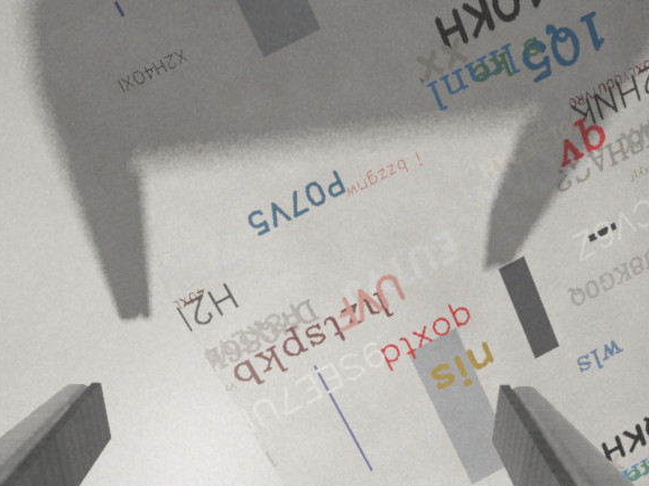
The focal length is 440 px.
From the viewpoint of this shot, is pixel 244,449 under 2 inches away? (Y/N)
N.
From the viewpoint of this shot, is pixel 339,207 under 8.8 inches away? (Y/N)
Y.
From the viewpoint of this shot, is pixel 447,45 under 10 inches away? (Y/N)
Y.
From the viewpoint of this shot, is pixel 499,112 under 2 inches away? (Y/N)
N.
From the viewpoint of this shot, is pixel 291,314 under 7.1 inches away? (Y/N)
Y.
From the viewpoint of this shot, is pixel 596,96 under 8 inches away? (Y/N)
Y.
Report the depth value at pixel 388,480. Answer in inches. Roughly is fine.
~6 inches.
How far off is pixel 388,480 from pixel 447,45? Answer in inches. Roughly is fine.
~6 inches.
